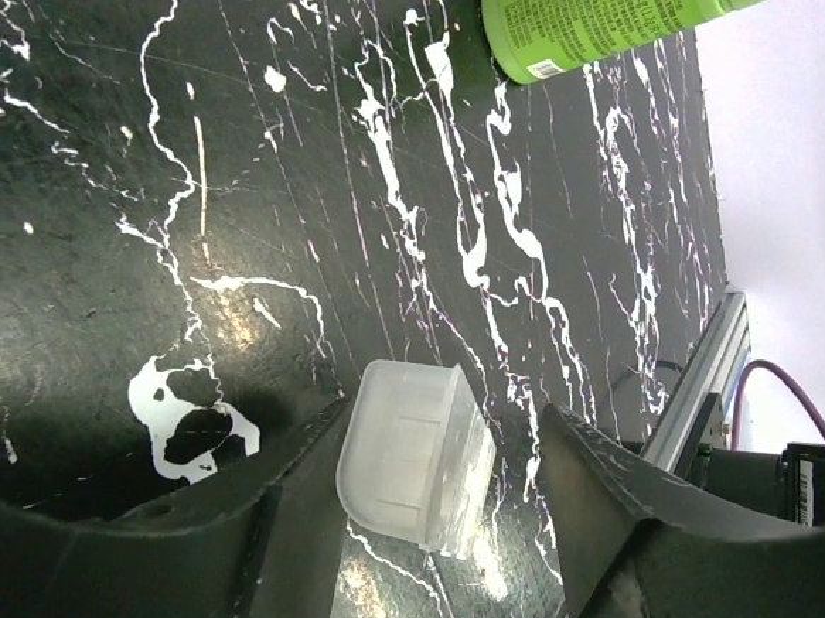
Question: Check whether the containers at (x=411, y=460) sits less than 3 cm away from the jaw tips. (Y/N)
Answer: Y

